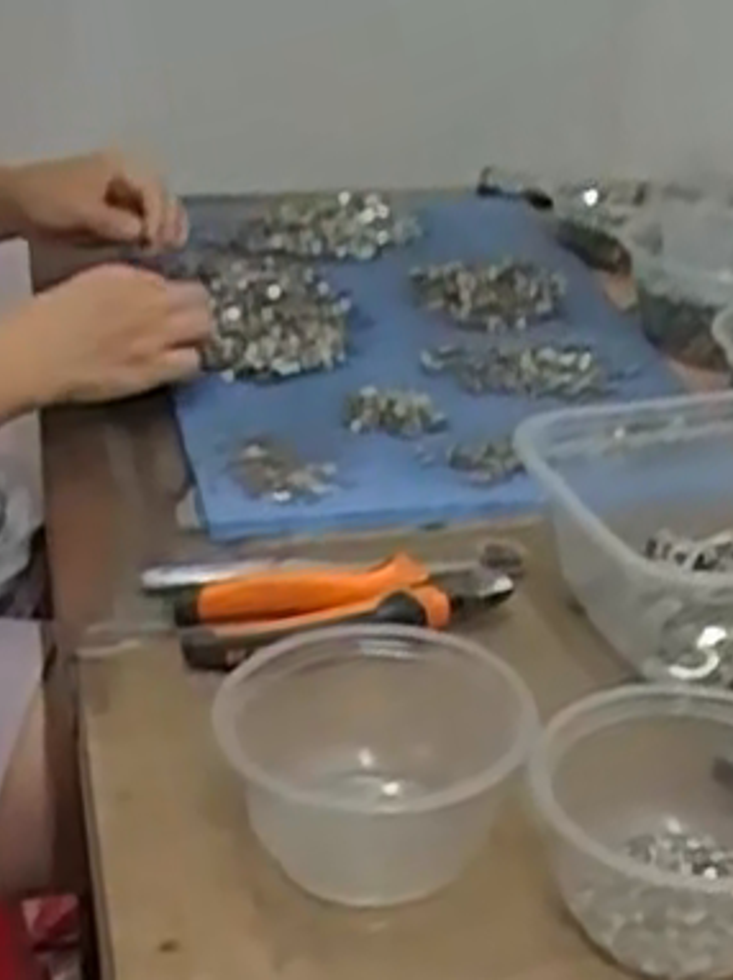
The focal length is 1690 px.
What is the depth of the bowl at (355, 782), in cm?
63.9
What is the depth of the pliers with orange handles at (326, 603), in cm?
77.0
